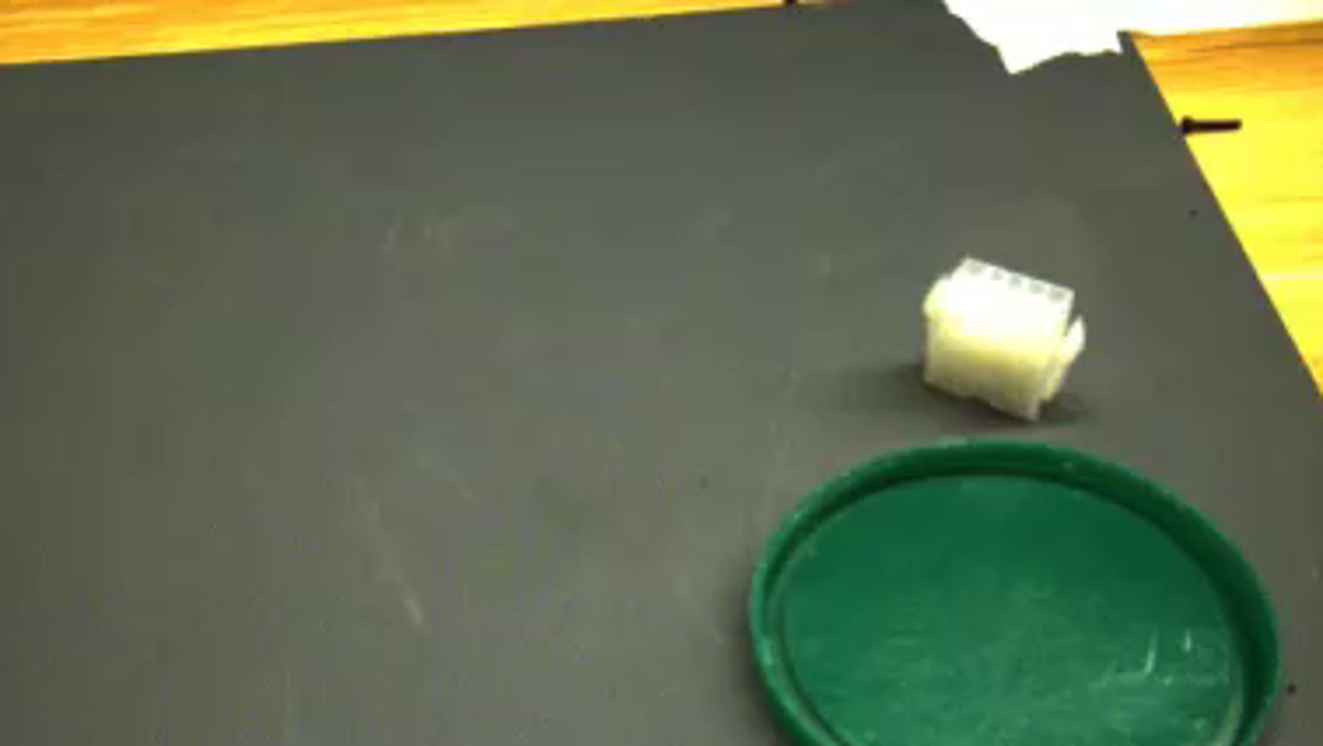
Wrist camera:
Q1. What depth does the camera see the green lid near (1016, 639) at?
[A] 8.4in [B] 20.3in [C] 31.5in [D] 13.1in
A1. [D]

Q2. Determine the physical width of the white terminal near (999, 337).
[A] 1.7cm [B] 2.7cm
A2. [B]

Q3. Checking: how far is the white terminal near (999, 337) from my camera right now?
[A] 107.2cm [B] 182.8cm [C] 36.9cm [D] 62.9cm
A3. [C]

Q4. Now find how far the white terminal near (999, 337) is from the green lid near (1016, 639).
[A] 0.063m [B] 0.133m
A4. [A]

